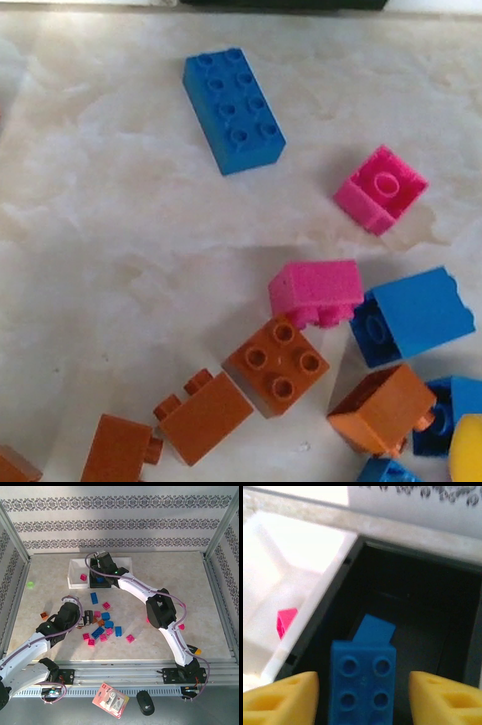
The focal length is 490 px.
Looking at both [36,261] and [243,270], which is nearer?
[36,261]

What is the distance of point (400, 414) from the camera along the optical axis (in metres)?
0.193

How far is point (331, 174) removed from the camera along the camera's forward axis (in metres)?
0.271

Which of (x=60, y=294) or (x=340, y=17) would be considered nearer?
(x=60, y=294)

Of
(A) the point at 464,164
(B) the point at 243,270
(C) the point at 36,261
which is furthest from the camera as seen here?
(A) the point at 464,164

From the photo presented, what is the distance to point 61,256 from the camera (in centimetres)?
22.1

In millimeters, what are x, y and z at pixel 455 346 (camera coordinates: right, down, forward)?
(105, 52, 246)

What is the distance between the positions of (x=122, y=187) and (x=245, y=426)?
0.127 meters

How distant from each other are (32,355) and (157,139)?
125mm

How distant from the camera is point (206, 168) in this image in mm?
256

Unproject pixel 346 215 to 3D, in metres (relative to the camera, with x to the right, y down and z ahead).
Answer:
(0.055, -0.013, 0.262)

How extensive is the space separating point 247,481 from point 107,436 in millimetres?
67

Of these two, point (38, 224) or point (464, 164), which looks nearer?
point (38, 224)

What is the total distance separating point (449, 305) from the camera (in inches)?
8.56

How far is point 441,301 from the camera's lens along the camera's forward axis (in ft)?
0.714

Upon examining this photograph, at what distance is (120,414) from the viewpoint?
0.655 ft

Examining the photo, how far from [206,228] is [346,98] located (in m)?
0.121

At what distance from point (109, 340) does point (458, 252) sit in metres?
0.187

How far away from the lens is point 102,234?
22.9cm

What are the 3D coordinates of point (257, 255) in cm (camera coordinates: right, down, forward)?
(0.8, 0.7, 24.3)

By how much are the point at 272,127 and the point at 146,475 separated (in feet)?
0.560

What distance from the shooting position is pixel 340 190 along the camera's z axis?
9.89 inches

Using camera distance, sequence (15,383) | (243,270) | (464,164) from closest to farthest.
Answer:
(15,383), (243,270), (464,164)
